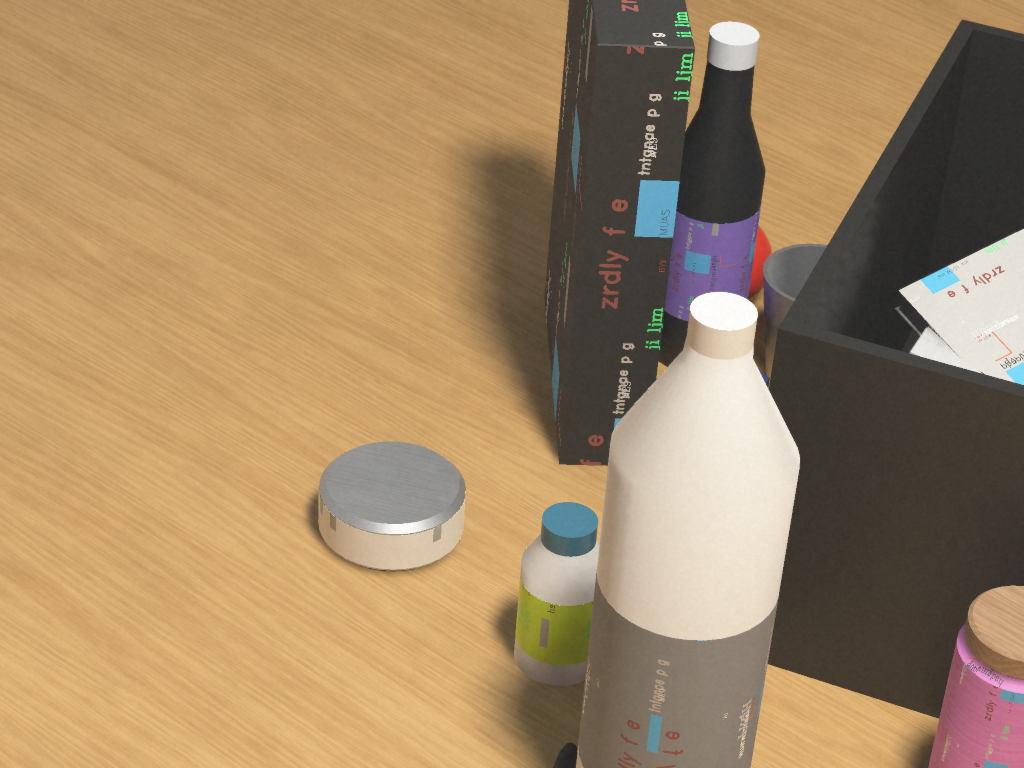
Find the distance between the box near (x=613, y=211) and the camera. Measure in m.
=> 1.40 metres.
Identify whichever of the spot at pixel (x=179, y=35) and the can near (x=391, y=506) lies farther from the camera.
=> The spot at pixel (x=179, y=35).
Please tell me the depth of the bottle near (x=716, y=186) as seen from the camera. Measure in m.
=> 1.51 metres.
